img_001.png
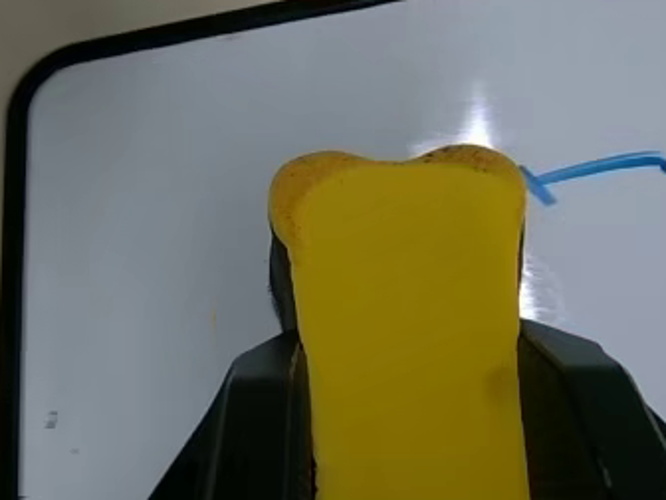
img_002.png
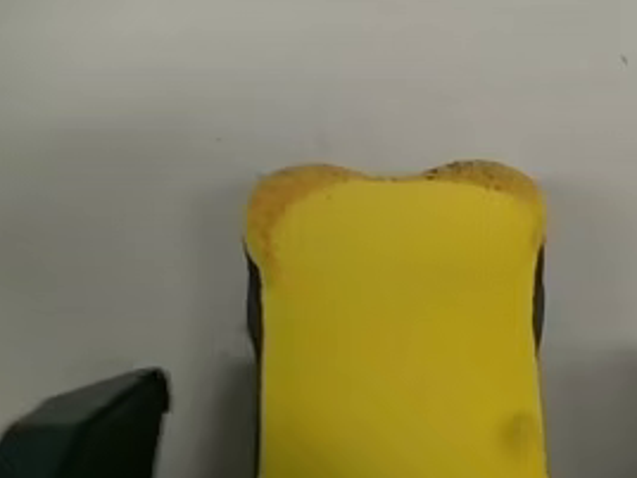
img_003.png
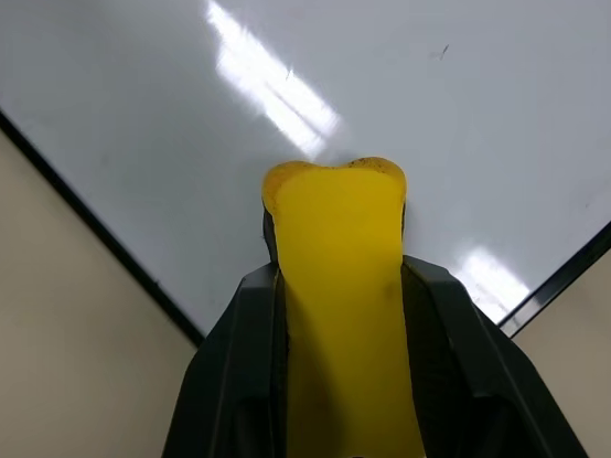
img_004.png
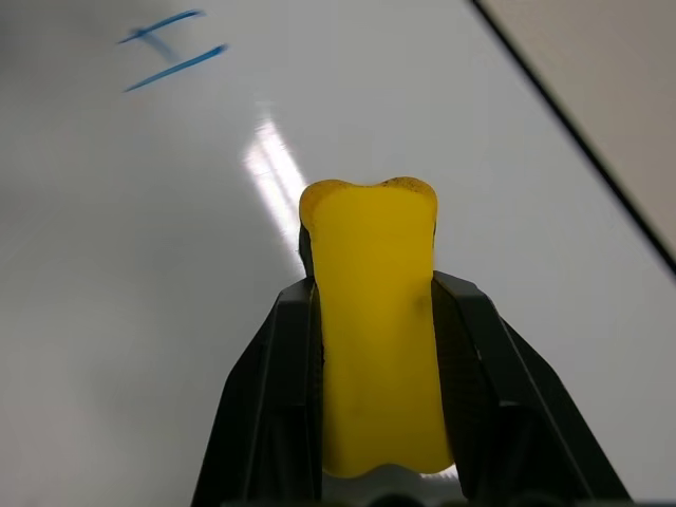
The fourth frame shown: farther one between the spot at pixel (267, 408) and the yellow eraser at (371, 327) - the yellow eraser at (371, 327)
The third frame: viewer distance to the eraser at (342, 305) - 0.090 meters
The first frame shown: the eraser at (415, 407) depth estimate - 0.087 meters
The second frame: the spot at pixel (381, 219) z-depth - 0.106 meters
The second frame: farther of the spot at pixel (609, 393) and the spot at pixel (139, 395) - the spot at pixel (609, 393)
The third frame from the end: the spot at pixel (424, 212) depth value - 0.107 meters
